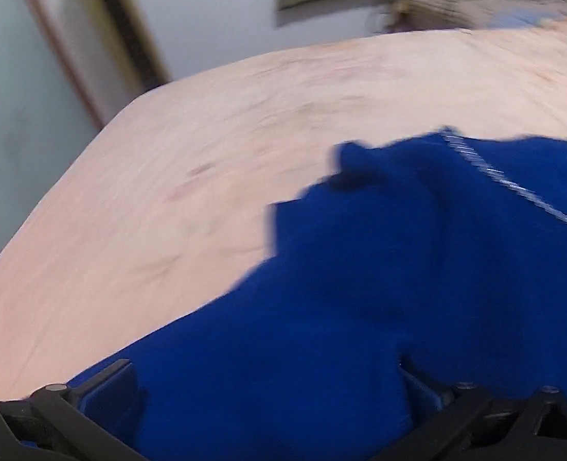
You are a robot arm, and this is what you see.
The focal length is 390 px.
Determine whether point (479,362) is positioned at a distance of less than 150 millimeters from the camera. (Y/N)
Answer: Y
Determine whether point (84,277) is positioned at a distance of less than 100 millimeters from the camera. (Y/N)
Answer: N
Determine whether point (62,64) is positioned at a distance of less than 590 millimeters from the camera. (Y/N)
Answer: N
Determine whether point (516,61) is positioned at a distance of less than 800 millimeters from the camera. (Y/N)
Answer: Y
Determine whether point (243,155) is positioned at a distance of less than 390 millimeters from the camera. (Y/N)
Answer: Y
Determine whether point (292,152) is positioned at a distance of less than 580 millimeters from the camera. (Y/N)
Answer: Y
